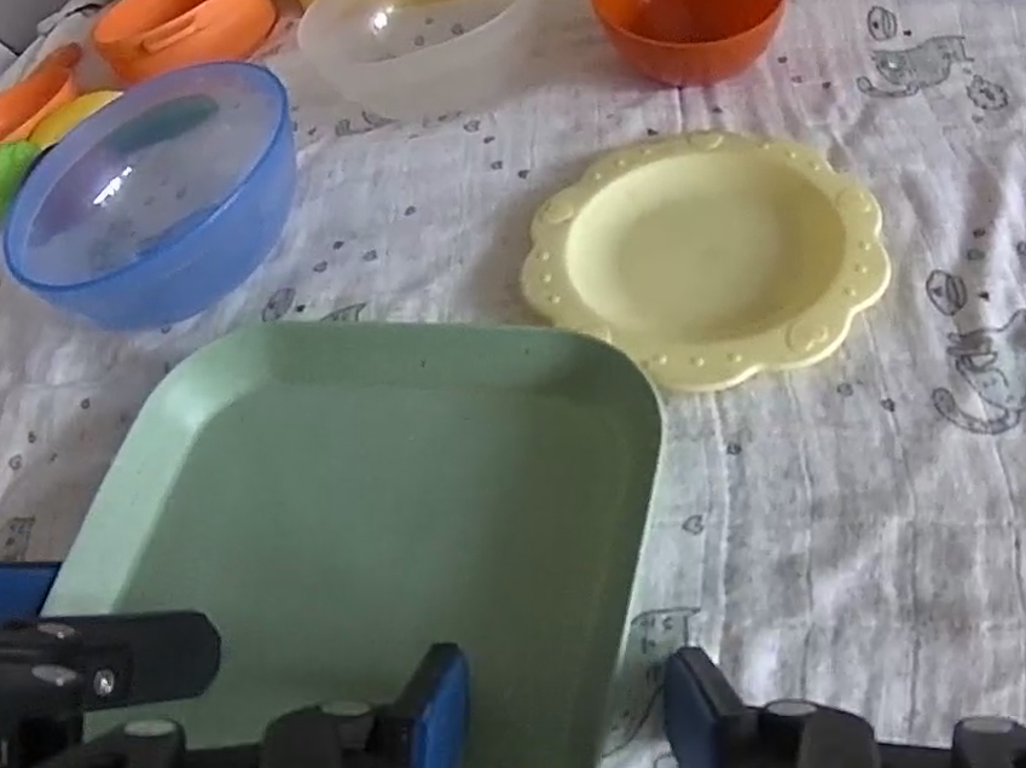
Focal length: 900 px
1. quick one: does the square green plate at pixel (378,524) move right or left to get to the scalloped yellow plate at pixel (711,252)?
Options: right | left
right
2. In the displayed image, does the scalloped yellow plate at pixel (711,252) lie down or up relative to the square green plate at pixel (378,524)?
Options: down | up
up
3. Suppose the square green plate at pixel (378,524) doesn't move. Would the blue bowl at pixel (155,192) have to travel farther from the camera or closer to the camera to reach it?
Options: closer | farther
closer
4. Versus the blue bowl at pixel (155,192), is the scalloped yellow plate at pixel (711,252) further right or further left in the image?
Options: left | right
right
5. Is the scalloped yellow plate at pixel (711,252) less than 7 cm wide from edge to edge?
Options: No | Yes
No
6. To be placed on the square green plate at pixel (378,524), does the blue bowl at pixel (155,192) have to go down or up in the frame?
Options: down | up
down
